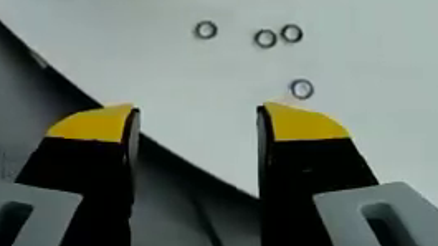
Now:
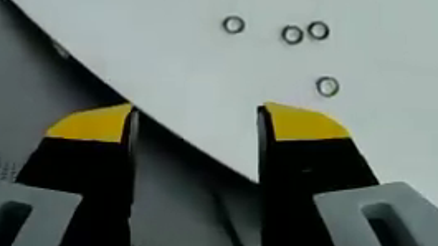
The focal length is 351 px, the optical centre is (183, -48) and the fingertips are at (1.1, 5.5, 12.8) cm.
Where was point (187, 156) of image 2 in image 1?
[167, 163]
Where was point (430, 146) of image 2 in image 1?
[413, 145]
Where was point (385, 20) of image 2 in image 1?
[360, 21]
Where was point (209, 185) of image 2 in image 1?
[189, 194]
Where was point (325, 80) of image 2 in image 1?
[299, 82]
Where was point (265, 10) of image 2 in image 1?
[237, 15]
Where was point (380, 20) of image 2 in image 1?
[355, 21]
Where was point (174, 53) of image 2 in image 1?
[148, 60]
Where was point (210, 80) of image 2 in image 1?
[185, 86]
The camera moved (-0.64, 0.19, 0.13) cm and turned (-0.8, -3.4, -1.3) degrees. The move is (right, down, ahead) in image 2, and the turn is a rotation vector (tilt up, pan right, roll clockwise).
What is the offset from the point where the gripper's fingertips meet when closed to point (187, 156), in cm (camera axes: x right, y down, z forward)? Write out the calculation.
In image 1: (167, 163)
Lens distortion: too large to triangulate
Depth by eye ~ 22.3 cm
Right of the camera ~ 0.3 cm
Down from the camera ~ 14.8 cm
Offset = (right, down, depth) - fingertips = (0.3, 14.8, 22.3) - (1.1, 5.5, 12.8) = (-0.8, 9.3, 9.5) cm
Between the fingers? no
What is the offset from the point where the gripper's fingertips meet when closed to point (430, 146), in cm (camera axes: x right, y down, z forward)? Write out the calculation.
In image 1: (413, 145)
Lens distortion: too large to triangulate
Depth by eye ~ 18.3 cm
Right of the camera ~ 18.5 cm
Down from the camera ~ 14.5 cm
Offset = (right, down, depth) - fingertips = (18.5, 14.5, 18.3) - (1.1, 5.5, 12.8) = (17.4, 9.0, 5.5) cm
Between the fingers? no
